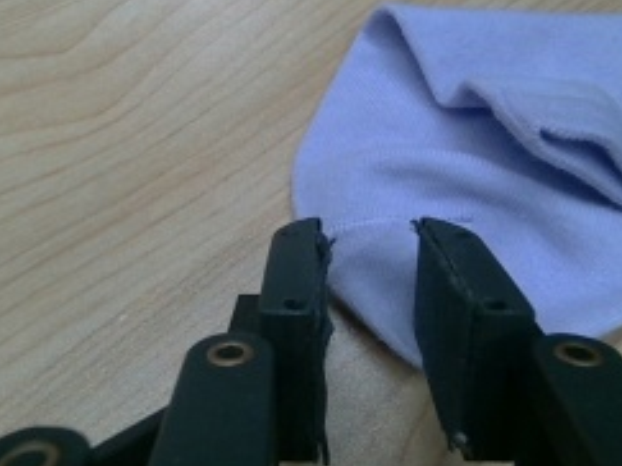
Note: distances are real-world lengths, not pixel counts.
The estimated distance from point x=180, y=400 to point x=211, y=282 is 5.4 centimetres.
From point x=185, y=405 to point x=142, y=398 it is 4.8 centimetres.
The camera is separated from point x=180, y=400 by 6.1 centimetres.
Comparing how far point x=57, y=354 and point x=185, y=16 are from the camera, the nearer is point x=57, y=354.
